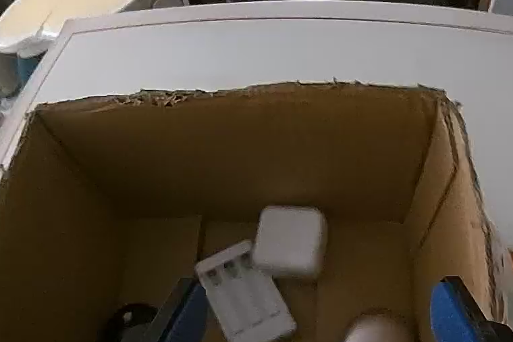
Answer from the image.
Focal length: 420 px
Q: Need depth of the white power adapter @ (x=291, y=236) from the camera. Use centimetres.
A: 27.5 centimetres
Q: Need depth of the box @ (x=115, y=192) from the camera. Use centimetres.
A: 28.1 centimetres
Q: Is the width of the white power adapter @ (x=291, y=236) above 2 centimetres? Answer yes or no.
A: Yes
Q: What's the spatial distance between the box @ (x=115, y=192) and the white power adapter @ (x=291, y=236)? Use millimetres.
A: 135 millimetres
